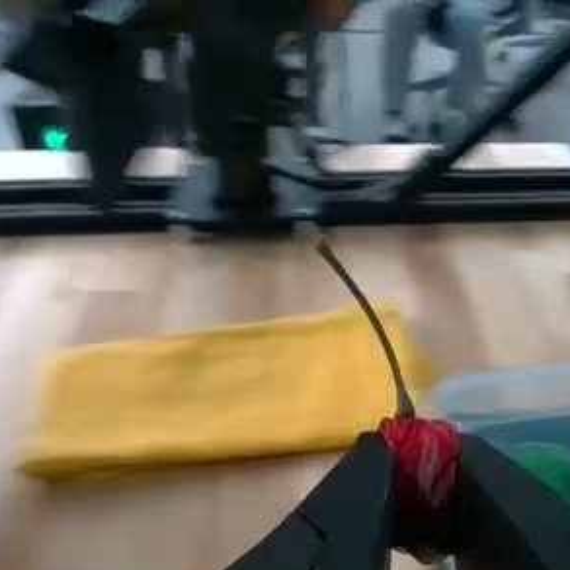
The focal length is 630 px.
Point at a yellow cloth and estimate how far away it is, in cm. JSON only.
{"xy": [262, 389], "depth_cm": 40.3}
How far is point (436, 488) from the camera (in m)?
0.096
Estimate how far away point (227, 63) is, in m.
0.487
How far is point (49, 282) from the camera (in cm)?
51.1
